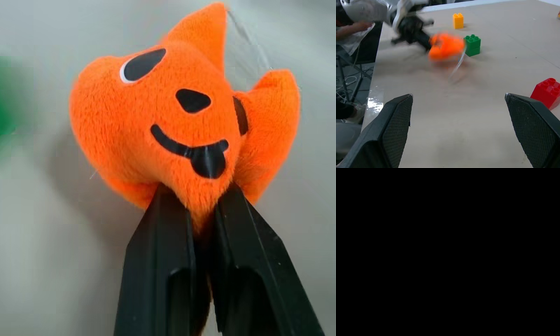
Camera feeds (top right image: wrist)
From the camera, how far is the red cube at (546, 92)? about 19.1 centimeters
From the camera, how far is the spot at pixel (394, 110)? about 7.0 centimeters
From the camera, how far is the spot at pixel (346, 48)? about 99.9 centimeters
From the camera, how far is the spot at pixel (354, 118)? about 103.7 centimeters
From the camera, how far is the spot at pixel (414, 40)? about 31.5 centimeters
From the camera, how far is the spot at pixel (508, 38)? about 39.4 centimeters
